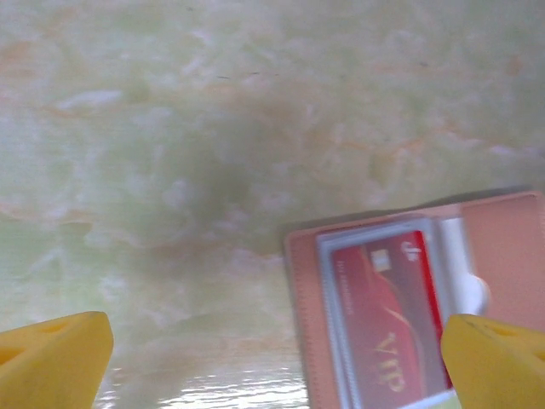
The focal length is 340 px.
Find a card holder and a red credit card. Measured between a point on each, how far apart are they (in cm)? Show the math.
Card holder: at (489, 240), depth ≈ 19.6 cm
Red credit card: at (383, 276), depth ≈ 18.0 cm
Difference across the image ≈ 7.0 cm
Depth difference = 19.6 − 18.0 = 1.6 cm
Distance = √(difference across the image² + depth difference²) = √(7.0² + 1.6²) = 7.2 cm
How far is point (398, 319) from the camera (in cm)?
17.8
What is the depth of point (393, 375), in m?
0.176
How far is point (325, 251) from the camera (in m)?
0.179
